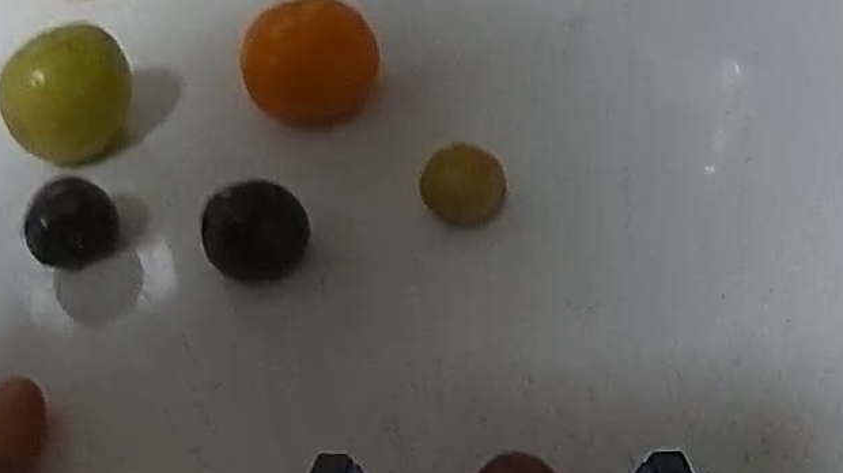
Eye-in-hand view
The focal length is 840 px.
If every pixel's y were replaced by height minus y, which side would the blueberry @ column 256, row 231 land on, left or right?
(A) left (B) right
A

Which side of the blueberry would you tap to send it away from the middle of the picture, left or right?
(A) right (B) left
A

